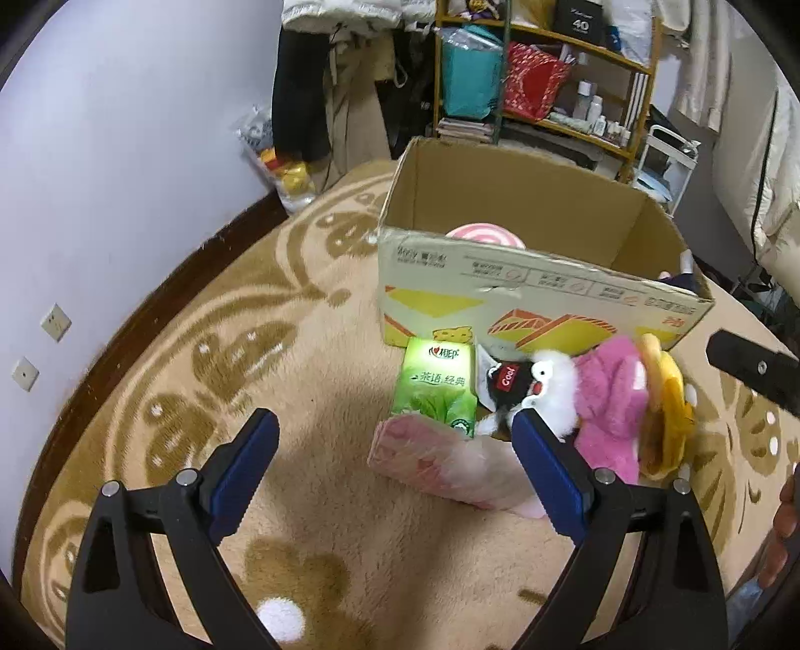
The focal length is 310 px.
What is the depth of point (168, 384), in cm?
22.6
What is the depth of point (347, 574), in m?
0.143
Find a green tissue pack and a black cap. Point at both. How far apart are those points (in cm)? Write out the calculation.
Green tissue pack: at (438, 385), depth ≈ 19.1 cm
Black cap: at (521, 383), depth ≈ 18.2 cm
Offset across the image ≈ 5.3 cm
Depth offset = 19.1 - 18.2 = 0.9 cm
Straight-line distance = √(offset across the image² + depth offset²) = √(5.3² + 0.9²) = 5.4 cm
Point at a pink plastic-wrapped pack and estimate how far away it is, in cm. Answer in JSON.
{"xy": [440, 465], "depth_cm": 15.2}
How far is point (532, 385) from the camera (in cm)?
17.6
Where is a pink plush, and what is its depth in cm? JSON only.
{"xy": [610, 400], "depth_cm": 14.0}
